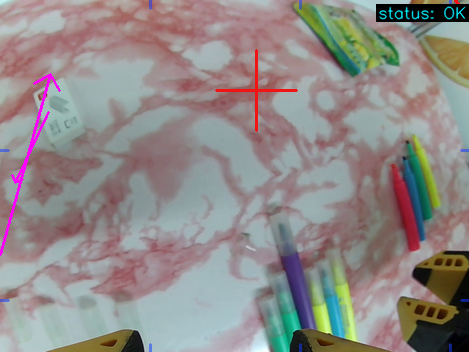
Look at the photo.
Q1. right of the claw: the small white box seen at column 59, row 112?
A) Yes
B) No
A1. B

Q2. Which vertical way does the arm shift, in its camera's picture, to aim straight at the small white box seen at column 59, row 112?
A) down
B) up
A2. B

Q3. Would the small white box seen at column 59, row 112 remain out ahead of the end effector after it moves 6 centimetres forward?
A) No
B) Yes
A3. B

